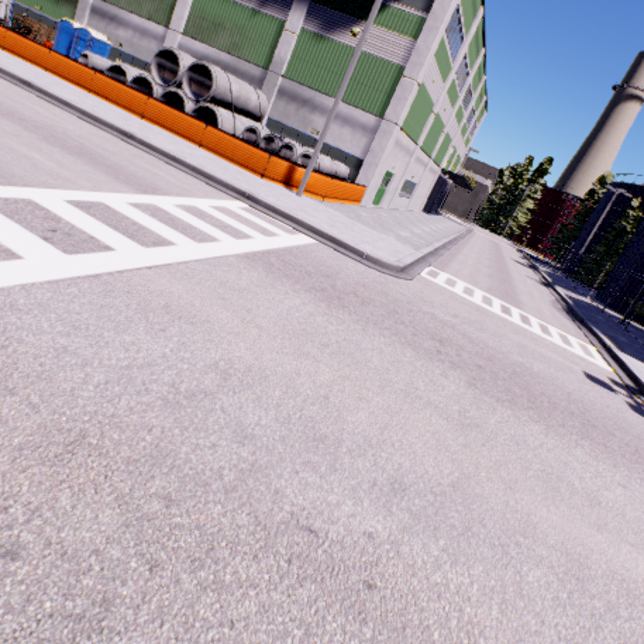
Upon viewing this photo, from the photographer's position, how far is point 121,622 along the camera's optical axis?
2598 mm

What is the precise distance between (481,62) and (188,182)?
36929 millimetres

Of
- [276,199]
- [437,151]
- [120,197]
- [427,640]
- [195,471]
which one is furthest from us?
[437,151]

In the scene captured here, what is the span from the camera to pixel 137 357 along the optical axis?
4.64 metres

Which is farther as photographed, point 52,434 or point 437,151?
point 437,151

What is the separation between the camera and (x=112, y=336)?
4778 millimetres

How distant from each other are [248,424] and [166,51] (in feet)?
79.3

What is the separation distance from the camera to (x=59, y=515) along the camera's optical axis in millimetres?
2950

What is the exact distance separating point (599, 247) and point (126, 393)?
180 feet

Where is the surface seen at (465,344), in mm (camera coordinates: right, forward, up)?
(3134, 9818, -446)

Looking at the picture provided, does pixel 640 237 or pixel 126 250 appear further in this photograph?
pixel 640 237

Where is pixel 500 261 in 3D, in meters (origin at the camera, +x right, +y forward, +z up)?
(13.74, 33.81, 4.74)

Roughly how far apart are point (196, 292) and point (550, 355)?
9836mm

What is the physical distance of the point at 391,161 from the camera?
27916 millimetres

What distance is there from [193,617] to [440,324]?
8.54 meters

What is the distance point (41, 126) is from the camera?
11799 mm

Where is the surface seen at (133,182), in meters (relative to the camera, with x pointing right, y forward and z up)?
(-4.46, 10.50, 3.34)

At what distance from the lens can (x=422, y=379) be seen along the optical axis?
711 centimetres

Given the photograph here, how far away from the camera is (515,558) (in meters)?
4.33

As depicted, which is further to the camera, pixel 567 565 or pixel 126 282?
pixel 126 282

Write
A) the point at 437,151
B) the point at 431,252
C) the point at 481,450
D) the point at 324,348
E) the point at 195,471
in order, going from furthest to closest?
the point at 437,151, the point at 431,252, the point at 324,348, the point at 481,450, the point at 195,471

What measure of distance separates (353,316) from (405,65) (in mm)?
21366

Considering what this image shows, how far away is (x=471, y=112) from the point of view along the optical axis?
48.2 metres
